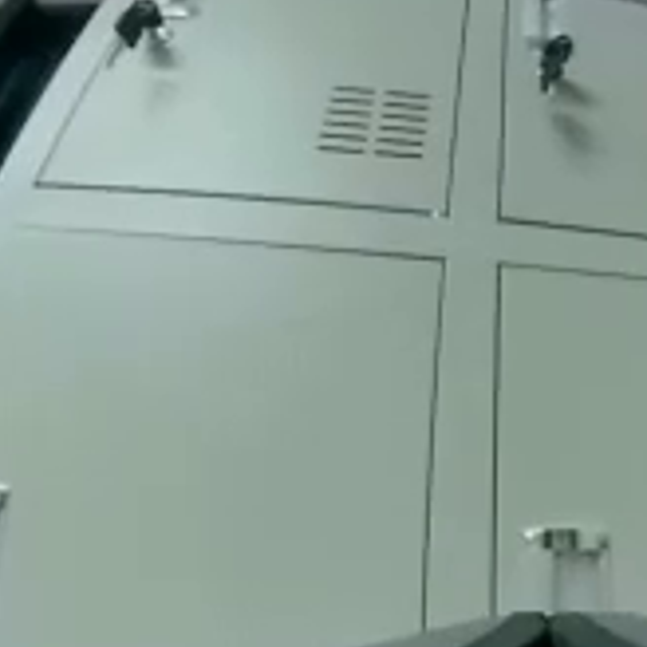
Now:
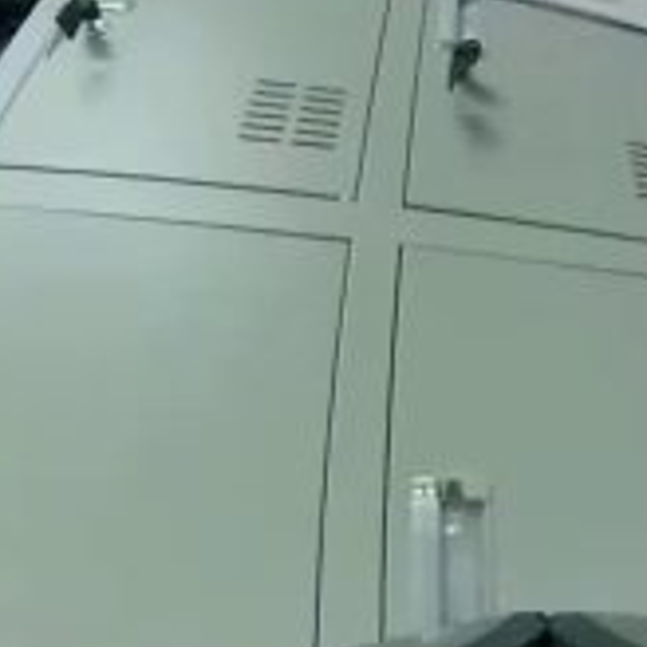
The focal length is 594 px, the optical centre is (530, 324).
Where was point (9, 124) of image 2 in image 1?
[69, 140]
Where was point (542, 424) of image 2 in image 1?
out of view
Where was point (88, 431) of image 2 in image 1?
[165, 478]
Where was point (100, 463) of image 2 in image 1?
[179, 514]
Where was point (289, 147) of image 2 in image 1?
[373, 158]
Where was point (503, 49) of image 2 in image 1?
[593, 45]
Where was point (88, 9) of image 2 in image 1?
[150, 16]
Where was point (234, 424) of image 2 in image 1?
[326, 468]
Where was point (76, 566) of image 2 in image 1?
[156, 627]
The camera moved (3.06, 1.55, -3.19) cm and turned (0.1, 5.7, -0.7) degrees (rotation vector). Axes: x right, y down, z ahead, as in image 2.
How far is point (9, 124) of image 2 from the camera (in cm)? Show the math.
Match in image 1: (69, 140)
Lens distortion: too large to triangulate
Depth by eye ≈ 32.0 cm
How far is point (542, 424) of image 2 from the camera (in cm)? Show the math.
Match in image 1: out of view, so can't triangulate
Depth by eye ≈ 34.1 cm
